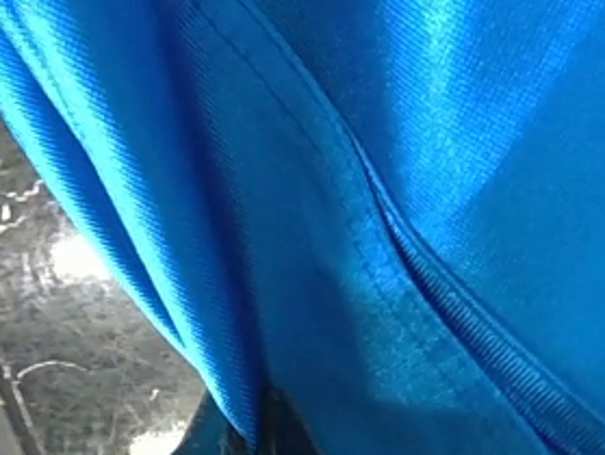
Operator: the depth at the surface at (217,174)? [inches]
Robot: 4.8 in
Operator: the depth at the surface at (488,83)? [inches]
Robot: 4.3 in
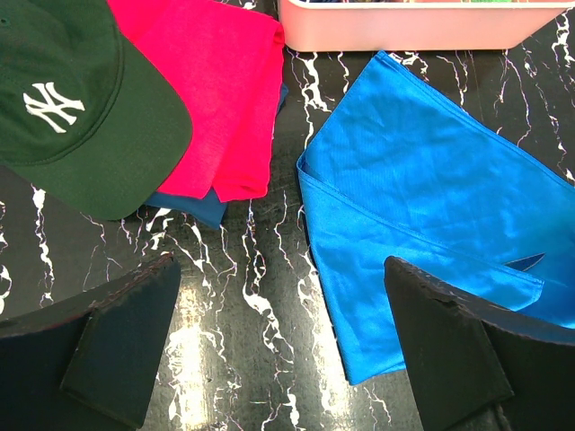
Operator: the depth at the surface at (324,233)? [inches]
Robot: 13.7 in
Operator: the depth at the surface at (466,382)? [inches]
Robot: 3.3 in
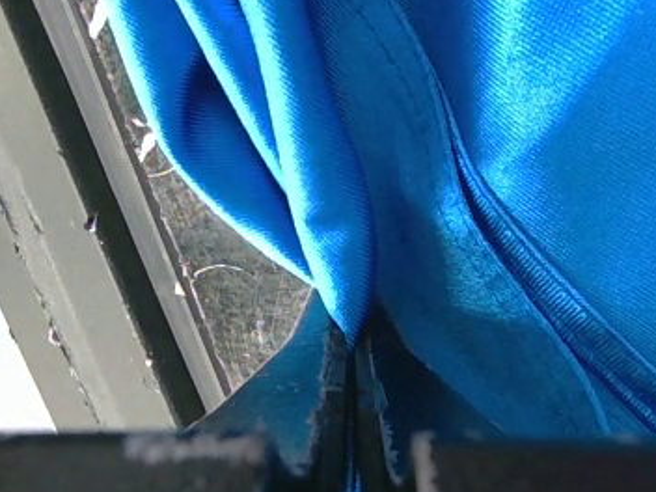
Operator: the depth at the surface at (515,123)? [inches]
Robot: 4.1 in
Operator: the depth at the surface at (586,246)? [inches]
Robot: 4.1 in
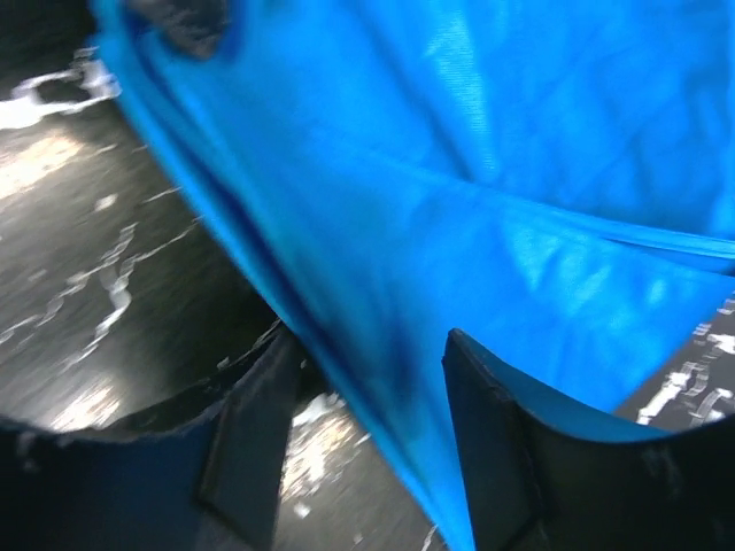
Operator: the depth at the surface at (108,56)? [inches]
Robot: 4.9 in
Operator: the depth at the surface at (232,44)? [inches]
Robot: 5.1 in
